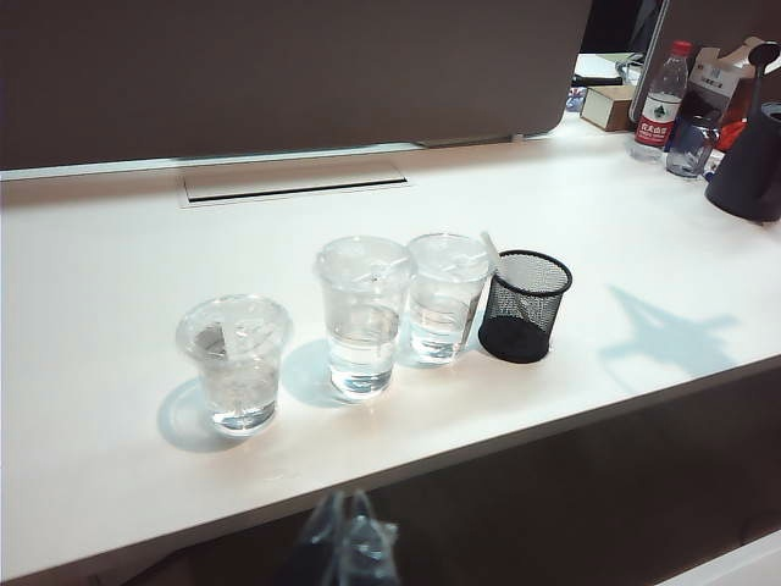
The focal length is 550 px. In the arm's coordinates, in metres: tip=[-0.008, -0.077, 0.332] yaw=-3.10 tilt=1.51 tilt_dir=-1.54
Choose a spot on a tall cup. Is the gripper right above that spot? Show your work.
Tall cup: at (364, 271)
Spot straight below the gripper: below the image
Offset right in the image ~ -0.018 m
Offset up in the image ~ 0.369 m
Image right, in the arm's axes = (cos(yaw), sin(yaw)) = (cos(-3.10), sin(-3.10)) = (-0.999, -0.042)
Image up, in the arm's axes = (-sin(yaw), cos(yaw)) = (0.042, -0.999)
Move = offset right * image right + offset up * image up = -0.018 * (-0.999, -0.042) + 0.369 * (0.042, -0.999) = (0.033, -0.368) m
Goal = tip + move = (-0.008, -0.077) + (0.033, -0.368) = (0.025, -0.445) m
Length of the move = sqrt(0.033**2 + (-0.368)**2) = 0.369 m
Lined up (within 0.02 m)? 0.369 >= 0.02, so no
